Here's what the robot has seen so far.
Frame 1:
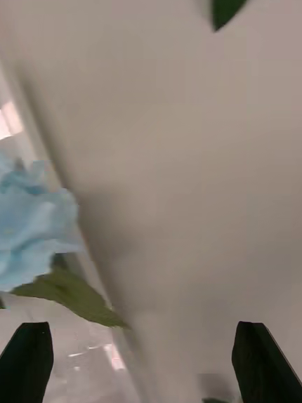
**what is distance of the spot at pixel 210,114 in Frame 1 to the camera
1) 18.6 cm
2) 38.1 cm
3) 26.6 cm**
3) 26.6 cm

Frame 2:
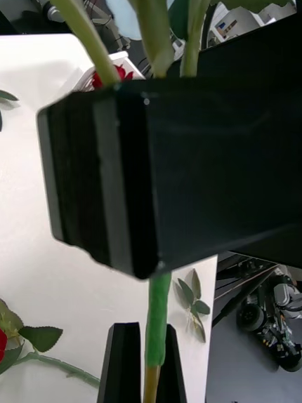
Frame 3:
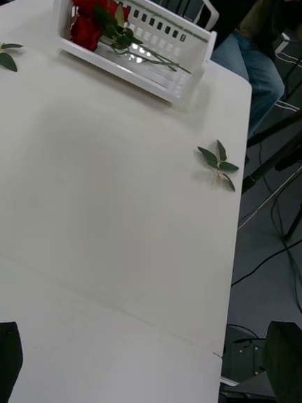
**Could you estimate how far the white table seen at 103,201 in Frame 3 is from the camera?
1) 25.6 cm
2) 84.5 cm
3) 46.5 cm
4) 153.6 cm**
3) 46.5 cm

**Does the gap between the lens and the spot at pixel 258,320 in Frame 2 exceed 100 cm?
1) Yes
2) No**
1) Yes

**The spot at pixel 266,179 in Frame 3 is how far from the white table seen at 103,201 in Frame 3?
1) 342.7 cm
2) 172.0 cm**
2) 172.0 cm

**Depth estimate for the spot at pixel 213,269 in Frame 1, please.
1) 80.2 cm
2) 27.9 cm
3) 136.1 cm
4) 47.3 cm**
2) 27.9 cm

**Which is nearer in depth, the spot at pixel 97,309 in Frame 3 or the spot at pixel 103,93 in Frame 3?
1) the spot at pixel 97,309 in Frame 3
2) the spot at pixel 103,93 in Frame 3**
1) the spot at pixel 97,309 in Frame 3

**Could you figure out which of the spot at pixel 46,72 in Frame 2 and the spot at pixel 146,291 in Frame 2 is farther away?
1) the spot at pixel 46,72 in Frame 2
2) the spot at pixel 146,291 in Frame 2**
1) the spot at pixel 46,72 in Frame 2

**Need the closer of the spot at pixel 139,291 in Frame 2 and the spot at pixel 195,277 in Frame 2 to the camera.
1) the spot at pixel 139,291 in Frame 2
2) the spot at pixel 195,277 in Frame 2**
1) the spot at pixel 139,291 in Frame 2

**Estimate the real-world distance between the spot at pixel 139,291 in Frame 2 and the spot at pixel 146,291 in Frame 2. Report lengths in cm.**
2.0 cm

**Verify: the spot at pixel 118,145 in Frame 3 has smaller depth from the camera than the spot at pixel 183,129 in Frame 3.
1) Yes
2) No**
1) Yes

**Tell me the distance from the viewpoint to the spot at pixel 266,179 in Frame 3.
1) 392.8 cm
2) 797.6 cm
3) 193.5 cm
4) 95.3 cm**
3) 193.5 cm

